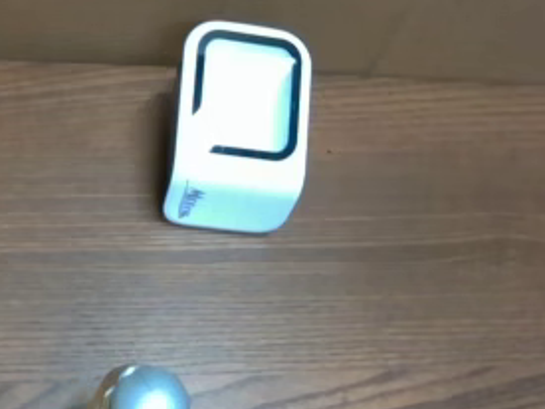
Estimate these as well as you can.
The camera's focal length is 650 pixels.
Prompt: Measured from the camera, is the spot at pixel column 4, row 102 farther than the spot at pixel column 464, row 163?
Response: no

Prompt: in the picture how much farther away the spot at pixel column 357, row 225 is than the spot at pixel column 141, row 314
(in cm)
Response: 9.4 centimetres

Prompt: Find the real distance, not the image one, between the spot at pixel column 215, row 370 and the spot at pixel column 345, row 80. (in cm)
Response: 28.7 centimetres

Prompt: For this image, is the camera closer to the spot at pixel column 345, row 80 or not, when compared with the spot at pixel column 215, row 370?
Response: no

